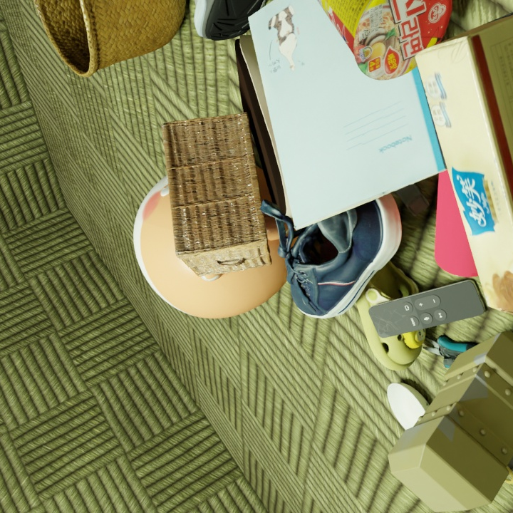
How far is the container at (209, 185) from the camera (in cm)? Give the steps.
Edges: (199, 118), (224, 274)
Actual span ≈ 20.9 cm
Span in pixels = sqrt((224 - 199)^2 + (274 - 118)^2) = 158 px
Focal length ≈ 650 px
Distance from the camera = focal length * actual span / span in pixels = 650 * 20.9 / 158 = 86.0 cm
